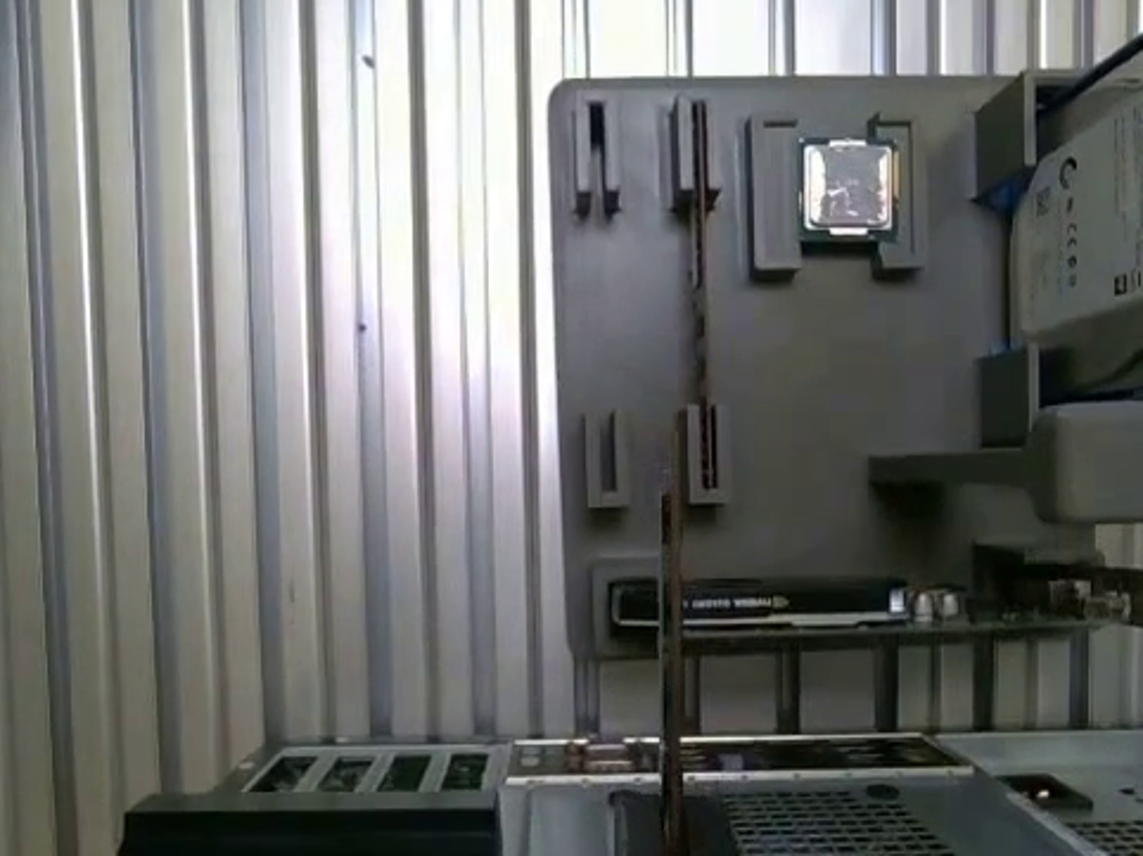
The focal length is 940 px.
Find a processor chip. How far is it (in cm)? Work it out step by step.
Pixel: (847, 171)
Endpoints: (847, 138), (847, 238)
Apparent span = 238 - 138 = 100 px
Actual span: about 3.5 cm
Depth = focal length * actual span / apparent span = 940 * 3.5 / 100 = 32.9 cm
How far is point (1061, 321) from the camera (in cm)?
31.4
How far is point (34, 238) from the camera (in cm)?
34.1
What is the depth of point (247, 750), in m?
0.353
